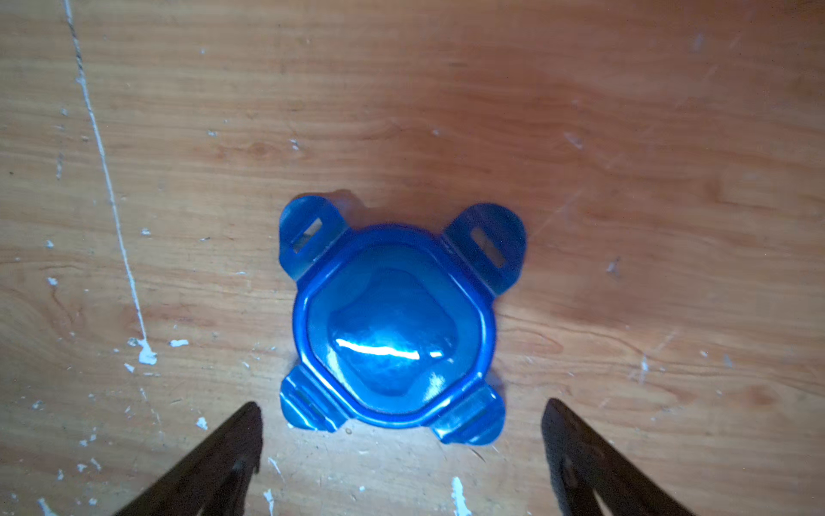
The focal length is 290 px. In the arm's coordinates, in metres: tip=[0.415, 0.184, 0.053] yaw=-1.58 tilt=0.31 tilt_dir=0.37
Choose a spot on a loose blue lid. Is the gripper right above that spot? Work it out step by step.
Loose blue lid: pixel (392, 330)
Going straight down, the gripper lands at: (413, 369)
Offset right in the picture ~ -0.009 m
Offset up in the picture ~ 0.016 m
Picture right, in the arm's axes = (cos(yaw), sin(yaw)) = (cos(-1.58), sin(-1.58)) = (-0.009, -1.000)
Picture up, in the arm's axes = (-sin(yaw), cos(yaw)) = (1.000, -0.009)
Move = offset right * picture right + offset up * picture up = -0.009 * (-0.009, -1.000) + 0.016 * (1.000, -0.009) = (0.016, 0.009) m
New position = tip + move = (0.415, 0.184) + (0.016, 0.009) = (0.431, 0.193) m
Distance to move = sqrt(0.016**2 + 0.009**2) = 0.018 m
Lined up (within 0.02 m)? 0.018 < 0.02, so yes
